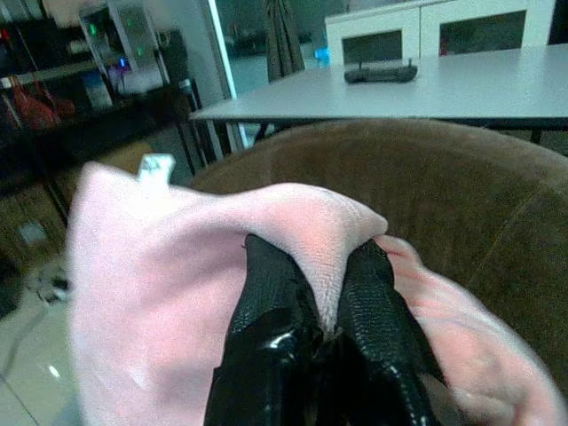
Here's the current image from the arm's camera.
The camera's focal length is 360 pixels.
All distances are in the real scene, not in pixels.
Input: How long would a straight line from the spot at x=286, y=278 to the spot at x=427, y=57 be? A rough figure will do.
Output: ~1314 mm
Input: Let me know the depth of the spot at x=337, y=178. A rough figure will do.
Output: ~632 mm
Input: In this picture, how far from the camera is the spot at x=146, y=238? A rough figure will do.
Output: ~117 mm
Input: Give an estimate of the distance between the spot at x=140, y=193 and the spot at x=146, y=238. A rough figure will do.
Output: ~37 mm
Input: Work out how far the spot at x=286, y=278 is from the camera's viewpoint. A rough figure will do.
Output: ~66 mm
